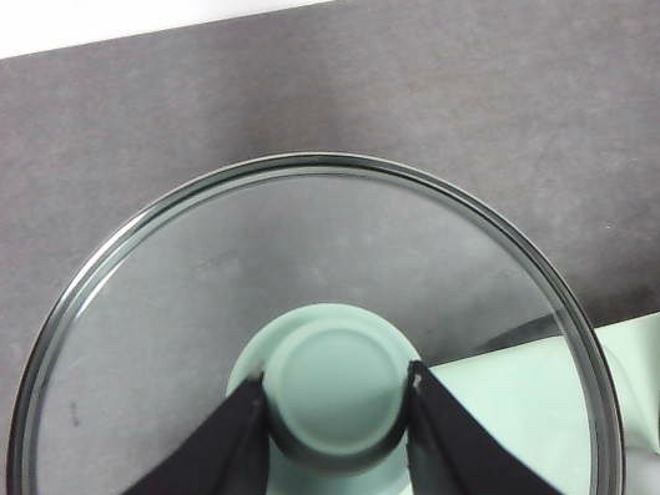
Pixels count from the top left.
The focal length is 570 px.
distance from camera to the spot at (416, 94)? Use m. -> 0.447 m
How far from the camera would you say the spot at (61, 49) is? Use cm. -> 45.2 cm
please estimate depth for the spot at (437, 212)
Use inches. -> 6.9 in
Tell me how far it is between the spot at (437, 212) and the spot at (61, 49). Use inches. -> 15.6 in
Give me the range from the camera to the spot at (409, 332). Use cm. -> 31.4 cm
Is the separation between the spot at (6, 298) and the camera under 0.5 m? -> yes
